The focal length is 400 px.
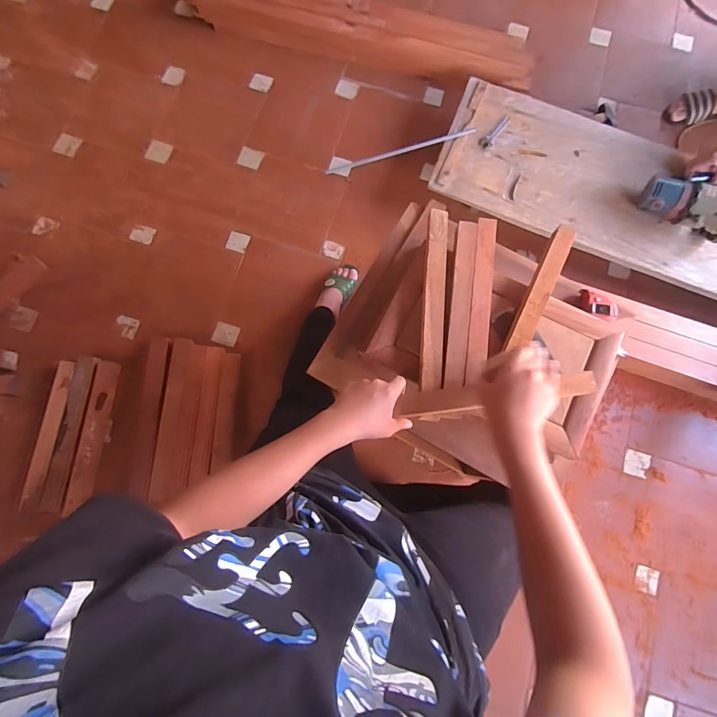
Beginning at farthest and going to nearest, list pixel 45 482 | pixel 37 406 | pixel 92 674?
pixel 37 406, pixel 45 482, pixel 92 674

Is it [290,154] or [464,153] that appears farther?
[290,154]

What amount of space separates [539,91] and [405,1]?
72.0cm

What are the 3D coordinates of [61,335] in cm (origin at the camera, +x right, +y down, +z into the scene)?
(-91.6, -7.1, 124.7)

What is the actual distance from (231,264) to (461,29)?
1.14m

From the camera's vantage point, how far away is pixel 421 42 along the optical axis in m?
1.38

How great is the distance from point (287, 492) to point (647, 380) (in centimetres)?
119.9

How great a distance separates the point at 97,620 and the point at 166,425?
1014 mm

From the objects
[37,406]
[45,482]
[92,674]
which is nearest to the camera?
[92,674]

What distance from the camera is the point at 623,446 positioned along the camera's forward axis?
1.19m

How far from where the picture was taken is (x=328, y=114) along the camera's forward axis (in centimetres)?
143.5

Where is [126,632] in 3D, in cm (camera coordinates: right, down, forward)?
(-12.9, 15.2, 22.5)

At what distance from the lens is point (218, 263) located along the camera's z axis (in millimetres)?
1294

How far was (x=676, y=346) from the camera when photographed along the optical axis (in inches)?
44.88

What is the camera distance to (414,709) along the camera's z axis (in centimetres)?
27.8

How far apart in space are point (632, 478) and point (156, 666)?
1329 mm

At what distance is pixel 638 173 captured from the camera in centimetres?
120.5

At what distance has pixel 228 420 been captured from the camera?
1186 millimetres

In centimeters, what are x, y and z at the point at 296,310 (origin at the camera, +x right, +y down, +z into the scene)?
(-19.4, -15.0, 127.0)

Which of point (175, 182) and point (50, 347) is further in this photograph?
point (175, 182)

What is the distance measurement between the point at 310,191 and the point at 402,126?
1.315 ft

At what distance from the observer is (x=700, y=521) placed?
45.35 inches
